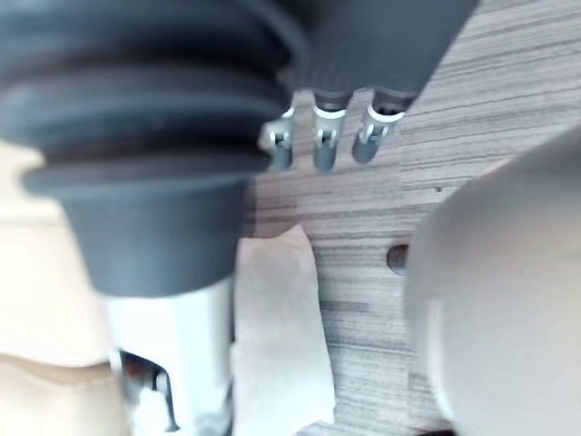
what is distance of the spot at pixel column 412, row 16 to the camera
In millimetres, please. Format: JSON
Answer: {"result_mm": 65}
What's the z-distance of the spot at pixel column 418, row 265 from the camera in millimetres? Format: JSON
Answer: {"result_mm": 100}
Give me the depth of the spot at pixel column 541, row 117. In millimetres, please. Format: JSON
Answer: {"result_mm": 481}
What's the front-to-back distance from the spot at pixel column 535, row 353 to the spot at pixel column 259, row 252, relative to the camera in millimetres? Format: JSON
Answer: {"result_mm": 374}
